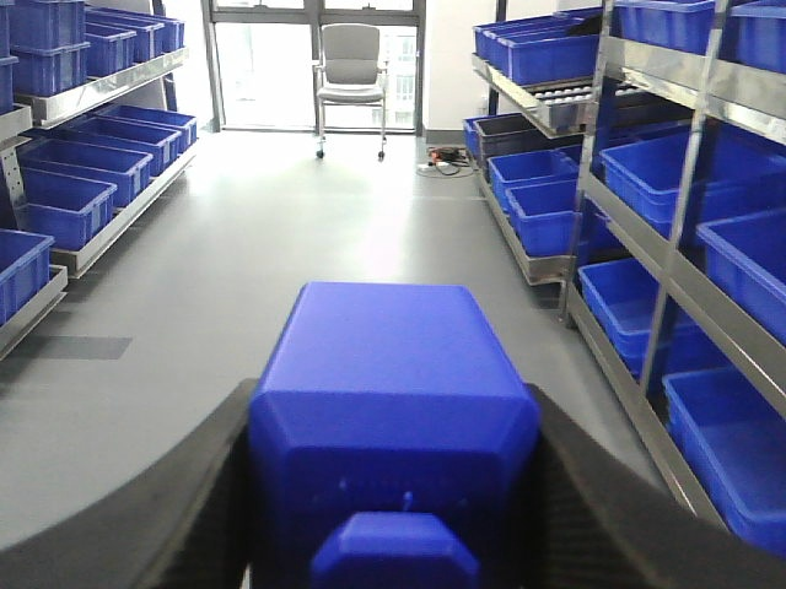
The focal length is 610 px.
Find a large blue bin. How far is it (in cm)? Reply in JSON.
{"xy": [391, 404], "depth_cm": 9.2}
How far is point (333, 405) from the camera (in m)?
0.09
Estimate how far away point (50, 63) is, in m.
1.99
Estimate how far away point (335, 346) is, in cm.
10.7
